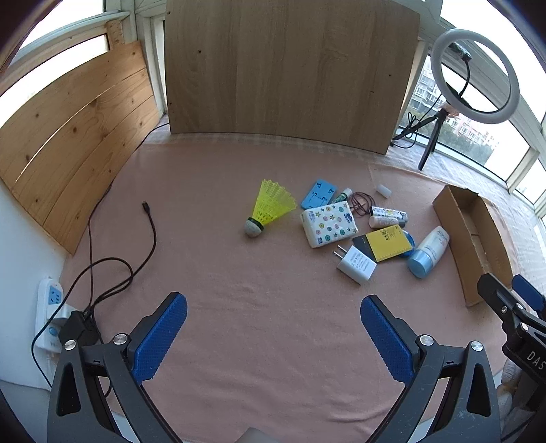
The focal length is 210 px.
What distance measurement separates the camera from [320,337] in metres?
0.24

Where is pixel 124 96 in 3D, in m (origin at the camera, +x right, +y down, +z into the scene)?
(-0.345, -0.313, 0.315)

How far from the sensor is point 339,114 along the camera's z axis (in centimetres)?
40.5

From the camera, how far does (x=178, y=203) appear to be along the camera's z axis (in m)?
0.33

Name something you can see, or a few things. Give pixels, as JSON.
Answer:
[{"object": "black cable", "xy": [154, 241]}]

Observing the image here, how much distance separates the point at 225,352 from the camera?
21.9 cm

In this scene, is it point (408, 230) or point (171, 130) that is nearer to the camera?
point (408, 230)

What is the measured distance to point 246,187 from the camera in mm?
360

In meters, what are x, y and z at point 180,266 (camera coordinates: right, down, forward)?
(-0.132, 0.048, 0.273)

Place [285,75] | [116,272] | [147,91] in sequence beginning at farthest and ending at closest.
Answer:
[147,91] → [285,75] → [116,272]

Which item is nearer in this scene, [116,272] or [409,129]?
[116,272]

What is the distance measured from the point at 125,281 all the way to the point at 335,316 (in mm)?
299

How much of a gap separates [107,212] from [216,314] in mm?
292

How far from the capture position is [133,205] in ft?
1.06

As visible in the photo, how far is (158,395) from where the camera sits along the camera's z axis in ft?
0.57

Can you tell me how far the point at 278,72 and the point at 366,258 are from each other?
396 millimetres

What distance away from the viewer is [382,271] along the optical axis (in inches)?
11.41

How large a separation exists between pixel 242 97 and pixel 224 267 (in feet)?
1.19
